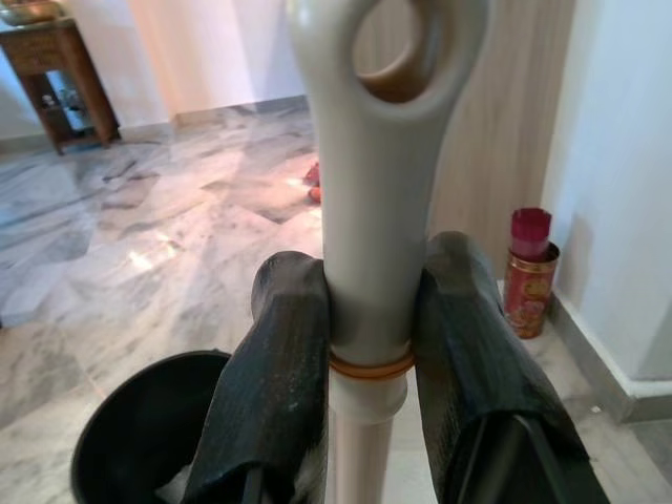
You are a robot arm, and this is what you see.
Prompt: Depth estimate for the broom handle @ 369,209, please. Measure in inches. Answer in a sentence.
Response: The broom handle @ 369,209 lies at roughly 2.8 inches from the camera.

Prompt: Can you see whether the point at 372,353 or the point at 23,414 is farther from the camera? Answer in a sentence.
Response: Of the point at 372,353 and the point at 23,414, the camera is farther from the point at 23,414.

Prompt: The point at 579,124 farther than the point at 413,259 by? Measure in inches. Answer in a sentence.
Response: Relative to the point at 413,259, the point at 579,124 is further back by 29.7 inches.

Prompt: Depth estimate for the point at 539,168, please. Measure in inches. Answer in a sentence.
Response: The point at 539,168 sits 37.5 inches from the camera.

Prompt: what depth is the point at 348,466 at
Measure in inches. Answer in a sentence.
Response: The point at 348,466 appears at a camera distance of 5.0 inches.

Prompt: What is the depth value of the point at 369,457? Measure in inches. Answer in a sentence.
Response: Measured from the camera, the point at 369,457 is 4.9 inches away.

